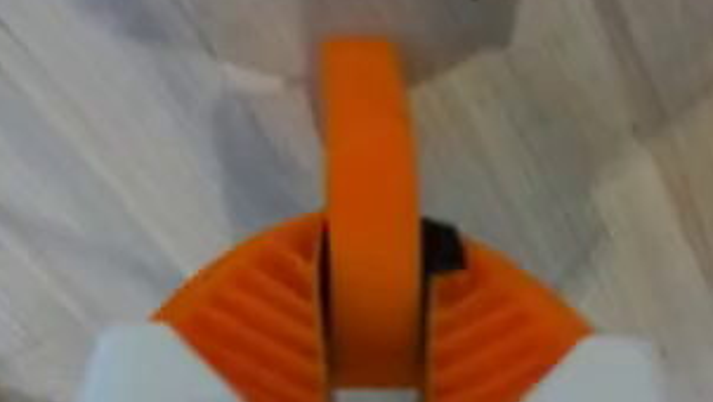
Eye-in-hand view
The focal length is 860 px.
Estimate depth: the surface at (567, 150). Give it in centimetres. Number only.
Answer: 25.1
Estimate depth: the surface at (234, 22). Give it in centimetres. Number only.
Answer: 22.5
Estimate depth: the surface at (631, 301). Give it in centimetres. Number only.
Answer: 28.5
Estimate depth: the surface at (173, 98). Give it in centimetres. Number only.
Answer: 23.8
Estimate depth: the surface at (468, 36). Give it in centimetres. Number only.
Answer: 22.9
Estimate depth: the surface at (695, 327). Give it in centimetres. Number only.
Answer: 29.3
